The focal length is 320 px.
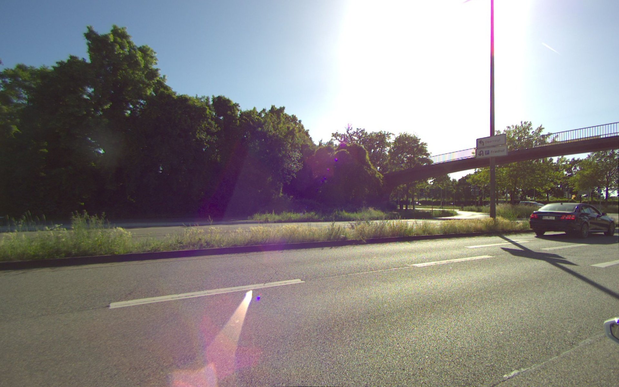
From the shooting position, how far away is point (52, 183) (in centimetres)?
2180

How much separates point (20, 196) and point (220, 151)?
47.6ft

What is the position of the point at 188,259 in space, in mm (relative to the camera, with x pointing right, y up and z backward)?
(-3093, -1533, -7965)

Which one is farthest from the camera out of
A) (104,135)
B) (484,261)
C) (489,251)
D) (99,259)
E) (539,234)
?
(104,135)

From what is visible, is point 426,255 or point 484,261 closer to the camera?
point 484,261

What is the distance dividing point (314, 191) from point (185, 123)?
25.6m

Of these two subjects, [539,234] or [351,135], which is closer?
[539,234]

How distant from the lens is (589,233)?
14686 mm

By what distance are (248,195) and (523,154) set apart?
2526cm

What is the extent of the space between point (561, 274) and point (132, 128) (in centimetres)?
2629

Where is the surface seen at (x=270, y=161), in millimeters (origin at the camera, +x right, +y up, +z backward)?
(-3973, 3098, -30012)

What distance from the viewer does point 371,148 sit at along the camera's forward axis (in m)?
57.7

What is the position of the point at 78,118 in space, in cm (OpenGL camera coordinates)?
(-1590, 509, -2165)

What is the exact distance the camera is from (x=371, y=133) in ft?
184

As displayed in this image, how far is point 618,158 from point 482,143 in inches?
2544

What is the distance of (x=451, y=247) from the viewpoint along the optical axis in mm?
10425

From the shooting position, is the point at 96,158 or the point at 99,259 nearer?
the point at 99,259

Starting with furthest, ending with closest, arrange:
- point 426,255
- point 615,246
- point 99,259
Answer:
point 615,246 > point 426,255 > point 99,259

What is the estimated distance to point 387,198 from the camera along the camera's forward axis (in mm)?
46393

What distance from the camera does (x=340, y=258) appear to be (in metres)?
8.46

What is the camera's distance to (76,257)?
7144 millimetres

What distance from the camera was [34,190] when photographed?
2137 centimetres

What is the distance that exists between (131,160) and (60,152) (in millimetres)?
5655
